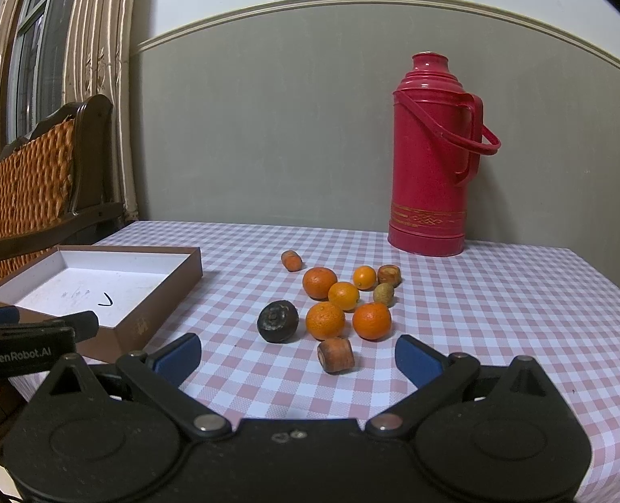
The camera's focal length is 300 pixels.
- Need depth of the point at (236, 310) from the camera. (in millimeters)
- Approximately 337 mm.
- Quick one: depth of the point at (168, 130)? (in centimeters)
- Around 70.6 cm.
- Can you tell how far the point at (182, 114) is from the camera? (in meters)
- 0.682 m, roughly.
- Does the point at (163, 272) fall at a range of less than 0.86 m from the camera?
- yes
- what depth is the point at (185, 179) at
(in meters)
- 0.740 m, roughly.
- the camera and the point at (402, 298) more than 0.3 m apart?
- yes
